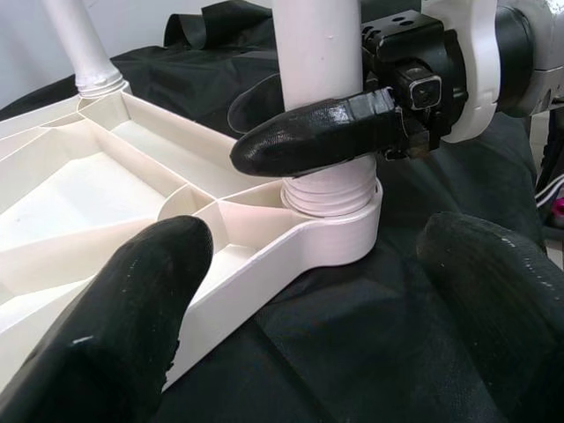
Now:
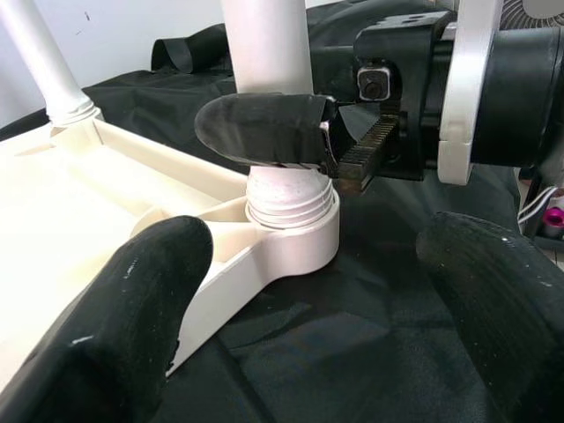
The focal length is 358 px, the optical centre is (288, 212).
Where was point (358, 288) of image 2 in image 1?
[395, 281]
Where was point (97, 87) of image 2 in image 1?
[122, 59]
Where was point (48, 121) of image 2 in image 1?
[77, 92]
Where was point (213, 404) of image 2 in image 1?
[248, 389]
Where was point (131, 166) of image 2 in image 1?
[159, 142]
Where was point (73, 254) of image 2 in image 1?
[104, 229]
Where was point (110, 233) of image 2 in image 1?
[140, 211]
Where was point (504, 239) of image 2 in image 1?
on the gripper
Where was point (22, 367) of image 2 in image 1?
on the gripper
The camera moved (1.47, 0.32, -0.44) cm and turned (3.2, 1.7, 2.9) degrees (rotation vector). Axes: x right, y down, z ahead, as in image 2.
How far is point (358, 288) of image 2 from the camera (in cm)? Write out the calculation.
Same point in image 1: (395, 281)
Lens distortion: small
Corrected for the turn = (395, 281) rotated by (-3.2, -1.7, -2.9) degrees = (389, 296)
Parallax in x = 389 − 358 = 31 px
Pixels from centre = 389 − 288 = 101 px
Depth = (focal length × move right − pixels from centre × move ahead) ÷ parallax = (358 × 1.47 − 101 × (-0.44)) ÷ 31 = (526.26 − (-44.44)) ÷ 31 = 570.7 ÷ 31 = 18.4 cm
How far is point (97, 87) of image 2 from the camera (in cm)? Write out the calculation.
Same point in image 1: (122, 59)
Lens distortion: small
Corrected for the turn = (122, 59) rotated by (-3.2, -1.7, -2.9) degrees = (106, 89)
Parallax in x = 106 − 97 = 9 px, too small to triangulate
Depth by eye ≈ 46.5 cm
